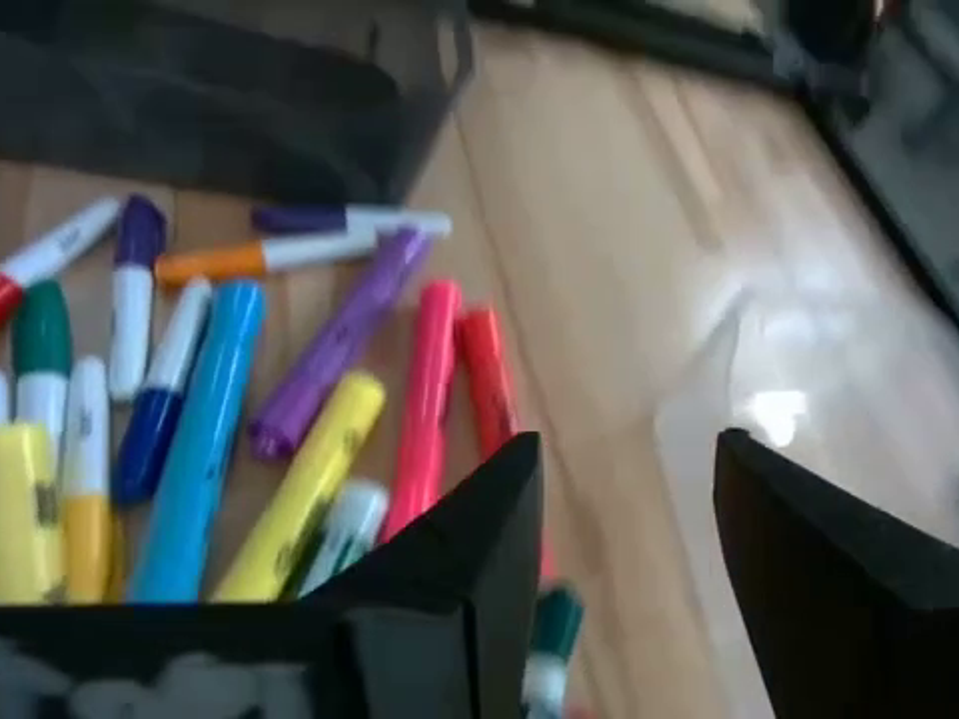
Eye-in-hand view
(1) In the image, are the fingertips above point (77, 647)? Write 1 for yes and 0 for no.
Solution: 1.
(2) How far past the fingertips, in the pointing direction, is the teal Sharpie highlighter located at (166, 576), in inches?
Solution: Something like 2.0 in.
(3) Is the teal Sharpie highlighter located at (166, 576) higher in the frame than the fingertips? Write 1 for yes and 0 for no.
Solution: 0.
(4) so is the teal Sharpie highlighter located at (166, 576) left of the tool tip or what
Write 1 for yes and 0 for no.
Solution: 1
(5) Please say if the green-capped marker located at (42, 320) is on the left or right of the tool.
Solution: Left, that's it.
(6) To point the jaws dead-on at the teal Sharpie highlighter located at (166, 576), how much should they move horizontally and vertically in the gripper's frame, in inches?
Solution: To line the gripper up with the teal Sharpie highlighter located at (166, 576) in its own frame, it should move 4.9 in to the left and 2.6 in down.
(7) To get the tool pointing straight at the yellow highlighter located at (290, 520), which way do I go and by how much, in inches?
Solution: The offset is 3.9 in to the left and 2.5 in down.
